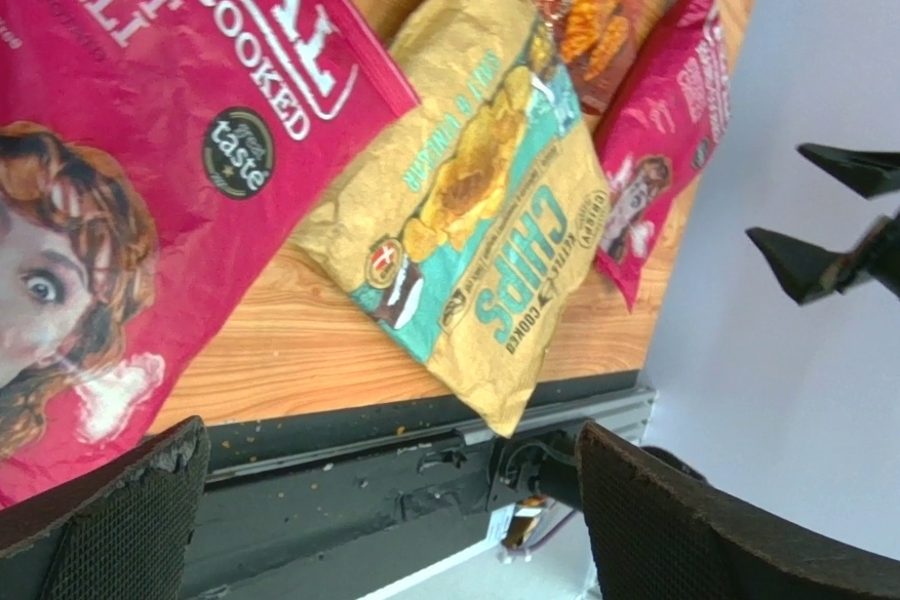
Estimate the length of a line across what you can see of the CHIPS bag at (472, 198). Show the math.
Physical size ≈ 20.4 cm
Edges: (398, 342), (553, 44)
Size in pixels = √((553 - 398)² + (342 - 44)²) = 336 px
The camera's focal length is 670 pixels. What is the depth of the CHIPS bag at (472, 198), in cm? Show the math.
Depth = focal length · physical size / size in pixels = 670 · 20.4 / 336 = 40.7 cm
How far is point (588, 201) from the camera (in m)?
0.513
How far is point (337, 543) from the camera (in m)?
0.456
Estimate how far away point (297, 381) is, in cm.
38.4
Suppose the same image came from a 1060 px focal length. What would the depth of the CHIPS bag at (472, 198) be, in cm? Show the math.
Depth = focal length · physical size / size in pixels = 1060 · 20.4 / 336 = 64.4 cm
